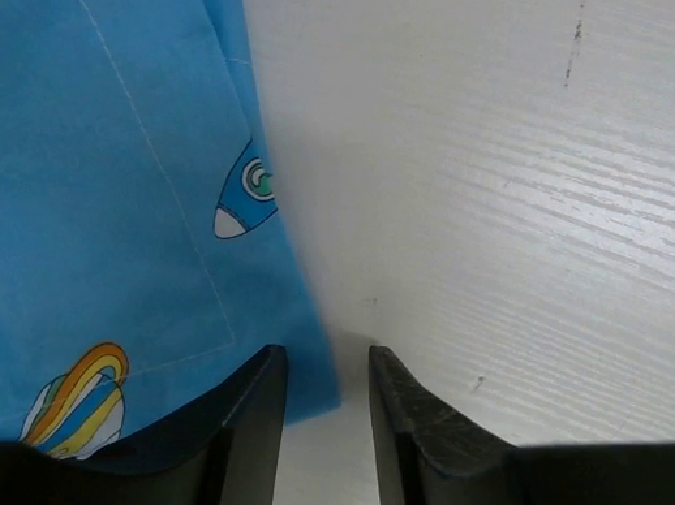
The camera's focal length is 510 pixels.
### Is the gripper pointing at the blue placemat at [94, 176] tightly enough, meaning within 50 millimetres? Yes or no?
No

